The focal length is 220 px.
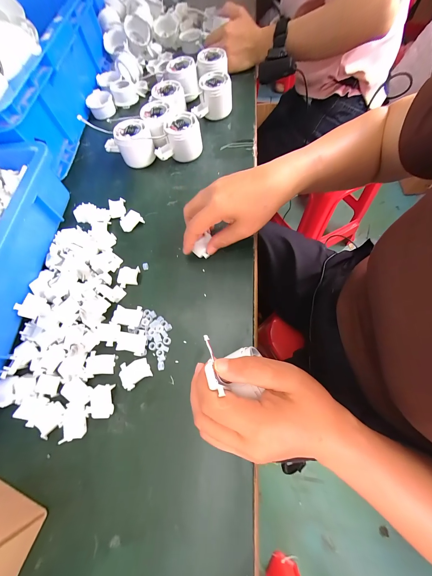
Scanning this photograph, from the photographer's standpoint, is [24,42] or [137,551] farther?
[24,42]

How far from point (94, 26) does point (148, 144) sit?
1.151ft

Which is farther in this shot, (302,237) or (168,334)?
(302,237)

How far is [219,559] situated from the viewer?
0.194 metres

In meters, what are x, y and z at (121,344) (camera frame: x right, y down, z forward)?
(-0.115, 0.069, 0.268)

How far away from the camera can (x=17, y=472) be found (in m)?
0.238

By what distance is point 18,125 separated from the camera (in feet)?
1.004

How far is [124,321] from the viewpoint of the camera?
0.914ft

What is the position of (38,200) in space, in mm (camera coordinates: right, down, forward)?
(-241, -119, 299)

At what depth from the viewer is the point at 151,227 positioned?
0.342 m

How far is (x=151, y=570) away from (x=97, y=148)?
1.960 ft

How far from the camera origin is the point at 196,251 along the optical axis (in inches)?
12.16

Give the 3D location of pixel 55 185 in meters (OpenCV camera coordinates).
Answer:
(-0.248, -0.159, 0.341)

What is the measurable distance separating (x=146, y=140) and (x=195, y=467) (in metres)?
0.440

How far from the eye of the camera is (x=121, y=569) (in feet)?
0.656

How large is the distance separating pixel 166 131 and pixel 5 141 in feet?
0.736

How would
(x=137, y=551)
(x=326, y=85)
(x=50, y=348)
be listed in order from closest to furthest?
1. (x=137, y=551)
2. (x=50, y=348)
3. (x=326, y=85)

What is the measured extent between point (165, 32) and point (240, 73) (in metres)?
0.220

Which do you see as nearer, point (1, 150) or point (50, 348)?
point (50, 348)

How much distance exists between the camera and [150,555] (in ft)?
0.661

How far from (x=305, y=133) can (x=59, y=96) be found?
1.941 feet

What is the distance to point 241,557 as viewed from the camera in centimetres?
19.1

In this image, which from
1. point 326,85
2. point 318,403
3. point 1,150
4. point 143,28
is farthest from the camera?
point 326,85
